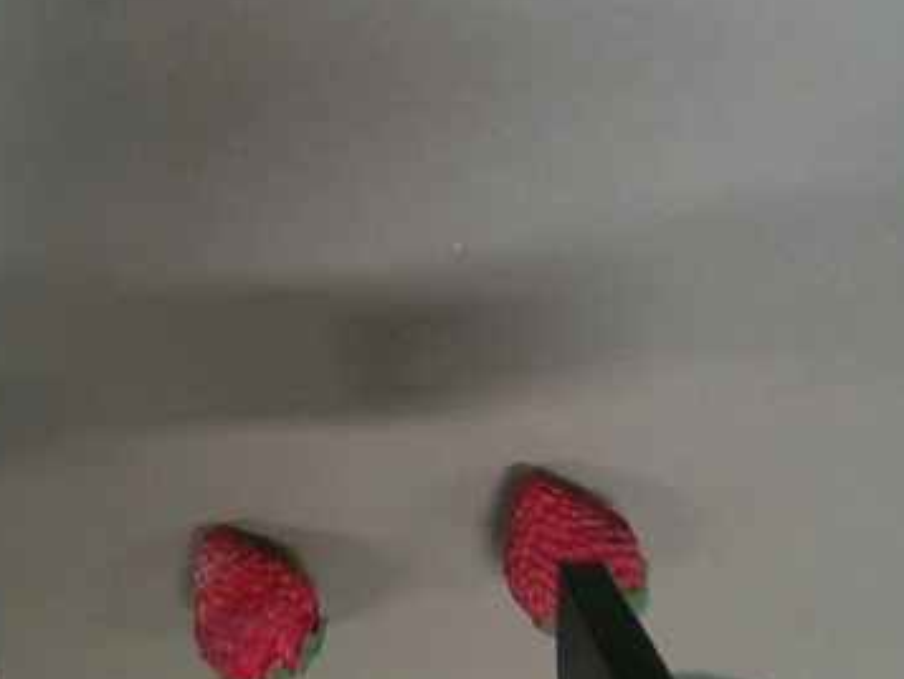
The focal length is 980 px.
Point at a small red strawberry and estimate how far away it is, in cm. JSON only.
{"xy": [259, 621], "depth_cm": 22.2}
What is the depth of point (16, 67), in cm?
19.3
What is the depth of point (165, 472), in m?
0.23
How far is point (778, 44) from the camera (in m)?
0.19
